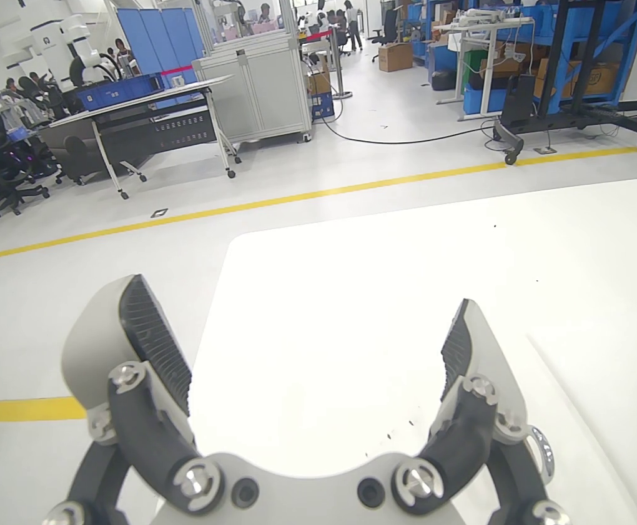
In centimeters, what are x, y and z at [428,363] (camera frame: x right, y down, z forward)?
(11.1, 10.1, 29.3)

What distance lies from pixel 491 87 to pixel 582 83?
74.6 centimetres

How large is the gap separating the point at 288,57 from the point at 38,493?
3.105 metres

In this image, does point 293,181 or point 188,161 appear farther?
point 188,161

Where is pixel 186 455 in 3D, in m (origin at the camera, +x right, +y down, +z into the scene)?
(-0.031, 0.045, 0.064)

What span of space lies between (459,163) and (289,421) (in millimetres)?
2295

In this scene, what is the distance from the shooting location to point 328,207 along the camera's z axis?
1947 millimetres

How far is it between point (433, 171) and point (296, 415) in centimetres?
215.2

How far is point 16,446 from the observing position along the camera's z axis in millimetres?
952

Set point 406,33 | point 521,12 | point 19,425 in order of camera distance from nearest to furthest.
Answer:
point 19,425 < point 521,12 < point 406,33

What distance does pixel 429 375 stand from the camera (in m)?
0.283

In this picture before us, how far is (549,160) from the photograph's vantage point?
1.991 metres

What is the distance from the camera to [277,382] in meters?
0.302

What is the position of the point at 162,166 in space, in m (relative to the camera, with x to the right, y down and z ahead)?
(-1.613, -0.985, 3.093)

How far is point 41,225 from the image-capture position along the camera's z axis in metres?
2.484

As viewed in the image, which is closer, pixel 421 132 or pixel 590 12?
pixel 590 12

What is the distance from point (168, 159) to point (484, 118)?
124.95 inches

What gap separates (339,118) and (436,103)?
1.044 m

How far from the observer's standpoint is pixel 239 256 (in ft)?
1.554

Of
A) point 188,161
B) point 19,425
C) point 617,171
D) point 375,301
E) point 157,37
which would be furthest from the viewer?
point 157,37

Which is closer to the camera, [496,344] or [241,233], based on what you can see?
[496,344]

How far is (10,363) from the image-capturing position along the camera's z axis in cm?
128.7

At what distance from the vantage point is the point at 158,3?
15.158 feet
